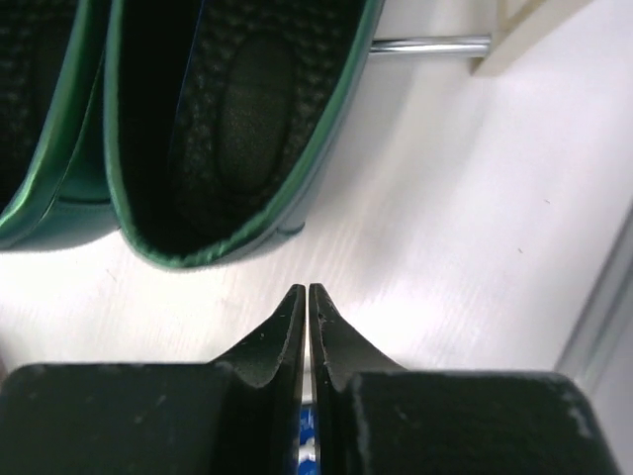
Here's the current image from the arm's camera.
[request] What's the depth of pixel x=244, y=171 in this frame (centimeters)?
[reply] around 17.8 centimeters
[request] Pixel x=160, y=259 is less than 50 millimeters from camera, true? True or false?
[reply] false
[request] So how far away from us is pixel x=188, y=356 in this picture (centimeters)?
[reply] around 23.4 centimeters
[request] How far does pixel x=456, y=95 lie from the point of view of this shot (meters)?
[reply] around 0.210 meters
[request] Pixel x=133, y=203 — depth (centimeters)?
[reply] around 12.4 centimeters
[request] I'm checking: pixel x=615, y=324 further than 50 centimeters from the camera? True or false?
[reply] false
